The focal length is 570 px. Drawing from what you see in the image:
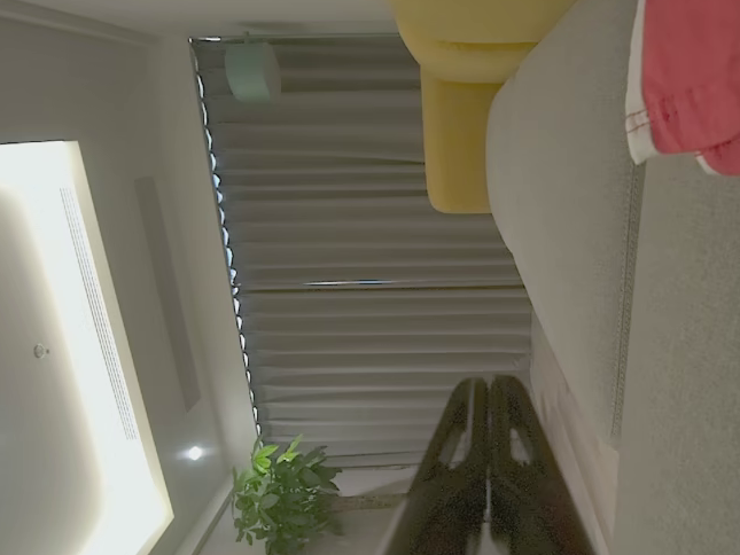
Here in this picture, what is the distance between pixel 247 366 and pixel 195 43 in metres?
2.04

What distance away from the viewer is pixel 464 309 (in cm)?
384.6

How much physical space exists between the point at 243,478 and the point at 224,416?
2.462 ft

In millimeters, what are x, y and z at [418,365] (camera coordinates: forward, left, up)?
(4012, -338, -624)

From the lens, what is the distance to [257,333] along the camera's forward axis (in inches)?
162.58

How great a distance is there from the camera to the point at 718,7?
0.14m

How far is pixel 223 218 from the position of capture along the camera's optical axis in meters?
3.96

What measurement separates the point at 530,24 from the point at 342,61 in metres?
2.61

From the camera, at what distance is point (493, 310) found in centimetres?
381.2

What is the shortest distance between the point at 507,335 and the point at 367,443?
4.419 feet

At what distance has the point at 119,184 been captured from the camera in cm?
340.2

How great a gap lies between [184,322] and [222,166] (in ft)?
3.36

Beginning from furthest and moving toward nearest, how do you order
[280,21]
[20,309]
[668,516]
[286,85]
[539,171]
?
1. [286,85]
2. [280,21]
3. [20,309]
4. [539,171]
5. [668,516]

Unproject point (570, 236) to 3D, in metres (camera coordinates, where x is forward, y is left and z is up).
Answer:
(0.680, -0.246, 0.052)

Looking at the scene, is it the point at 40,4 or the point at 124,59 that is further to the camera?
the point at 124,59

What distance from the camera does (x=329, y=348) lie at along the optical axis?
407.9cm

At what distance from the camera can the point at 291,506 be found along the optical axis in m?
3.44

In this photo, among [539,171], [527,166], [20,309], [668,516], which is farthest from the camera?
[20,309]

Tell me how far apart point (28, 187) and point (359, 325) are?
1.99 m

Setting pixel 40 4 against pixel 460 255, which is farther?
pixel 460 255

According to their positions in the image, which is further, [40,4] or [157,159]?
[157,159]

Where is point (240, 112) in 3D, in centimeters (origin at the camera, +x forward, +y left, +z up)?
(376.4, 75.0, 97.3)

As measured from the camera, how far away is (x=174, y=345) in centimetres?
385.5
